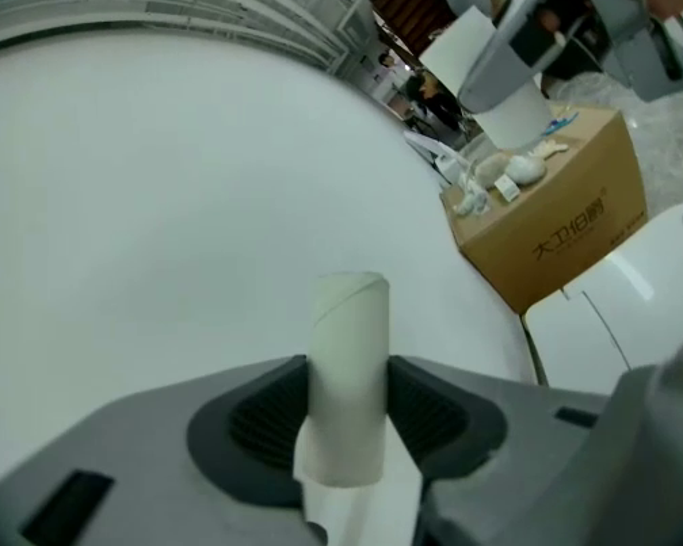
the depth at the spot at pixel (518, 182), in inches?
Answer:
Approx. 22.1 inches
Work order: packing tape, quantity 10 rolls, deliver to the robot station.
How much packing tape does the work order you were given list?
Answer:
The work order lists 10 rolls of packing tape.
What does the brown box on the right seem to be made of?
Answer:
It seems to be made of cardboard.
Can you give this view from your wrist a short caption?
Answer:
Gripper holding a pale cylinder above a white surface
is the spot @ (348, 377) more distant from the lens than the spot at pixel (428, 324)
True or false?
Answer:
False
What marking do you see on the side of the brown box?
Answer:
Dark printed Chinese characters
